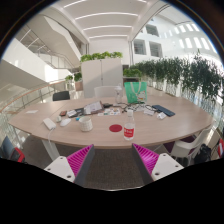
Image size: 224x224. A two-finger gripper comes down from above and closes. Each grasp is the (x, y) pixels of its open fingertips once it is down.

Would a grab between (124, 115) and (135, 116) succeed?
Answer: Yes

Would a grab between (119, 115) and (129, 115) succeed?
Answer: No

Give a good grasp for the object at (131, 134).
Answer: [[122, 117], [137, 116]]

